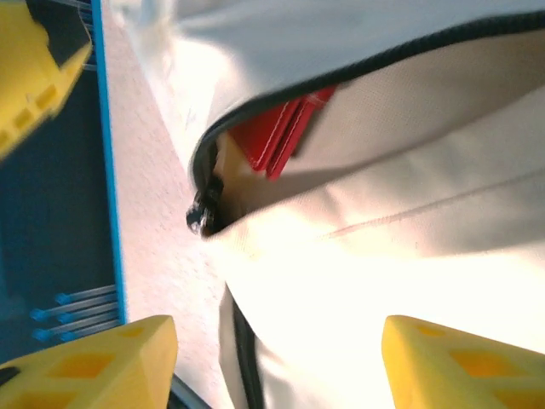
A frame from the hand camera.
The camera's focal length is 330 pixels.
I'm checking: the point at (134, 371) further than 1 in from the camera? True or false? True
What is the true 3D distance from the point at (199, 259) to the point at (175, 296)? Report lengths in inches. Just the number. 3.7
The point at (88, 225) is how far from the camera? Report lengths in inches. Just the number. 25.1
